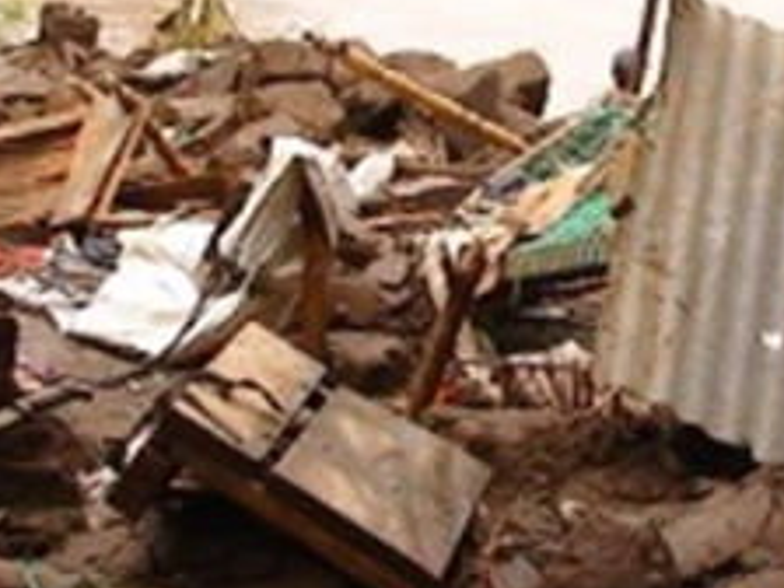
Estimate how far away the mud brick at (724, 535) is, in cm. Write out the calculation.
Edge pixels: (670, 560), (774, 492)
Actual size: about 26.4 cm
Size in the image = sqrt((774 - 670)^2 + (560 - 492)^2) = 124 px
Focal length: about 2040 px
Distance = focal length * actual size / size in the image = 2040 * 26.4 / 124 = 434.3 cm
